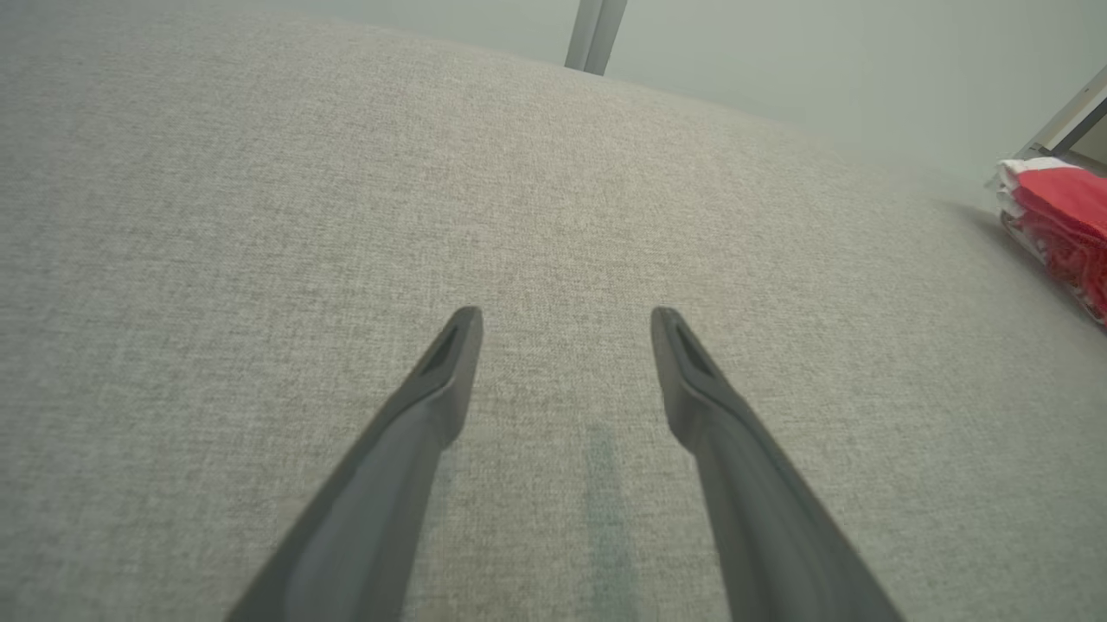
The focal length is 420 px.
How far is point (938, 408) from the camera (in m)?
0.178
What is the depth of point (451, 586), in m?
0.101
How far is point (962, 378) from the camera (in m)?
0.194
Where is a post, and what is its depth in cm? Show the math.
Location: (593, 34)
Edges: (572, 27), (615, 38)
Size in the image = √((615 − 572)² + (38 − 27)²) = 44 px
Actual size ≈ 6.9 cm
Distance = focal length × actual size / size in the image = 420 × 6.9 / 44 = 65.9 cm
